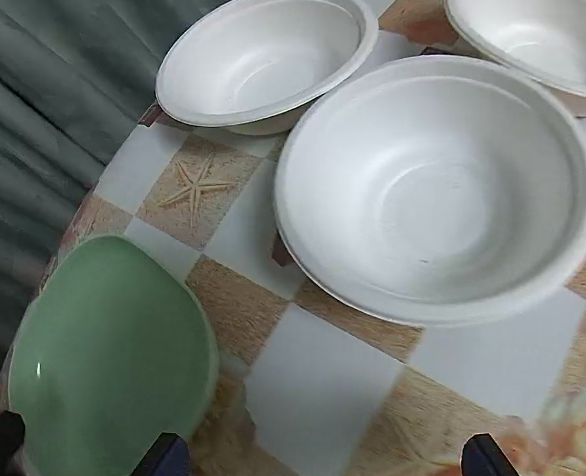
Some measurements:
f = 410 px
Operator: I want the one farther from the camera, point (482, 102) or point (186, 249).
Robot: point (186, 249)
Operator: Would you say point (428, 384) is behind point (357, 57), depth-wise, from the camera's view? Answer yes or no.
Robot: no
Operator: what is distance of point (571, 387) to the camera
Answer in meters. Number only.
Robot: 0.132
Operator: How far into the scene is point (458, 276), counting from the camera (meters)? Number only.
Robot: 0.168
